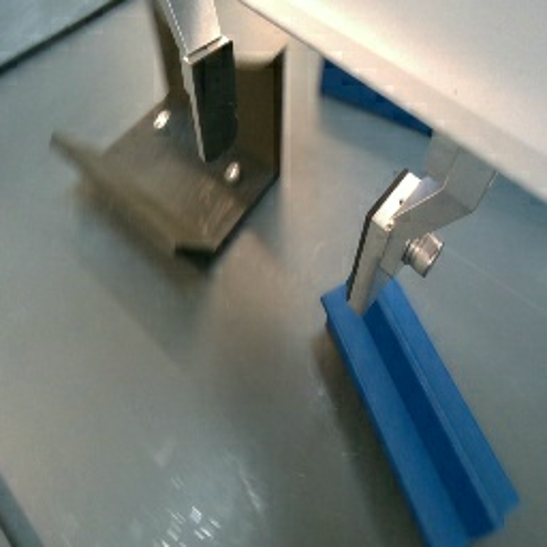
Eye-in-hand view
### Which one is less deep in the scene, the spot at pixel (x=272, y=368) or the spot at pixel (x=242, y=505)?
spot at pixel (x=242, y=505)

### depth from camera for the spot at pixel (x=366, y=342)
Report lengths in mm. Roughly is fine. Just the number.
168

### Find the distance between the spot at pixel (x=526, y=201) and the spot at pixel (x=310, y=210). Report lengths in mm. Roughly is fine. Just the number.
162

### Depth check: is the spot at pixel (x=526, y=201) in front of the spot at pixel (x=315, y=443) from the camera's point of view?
nope

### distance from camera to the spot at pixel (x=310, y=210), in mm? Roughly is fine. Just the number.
243

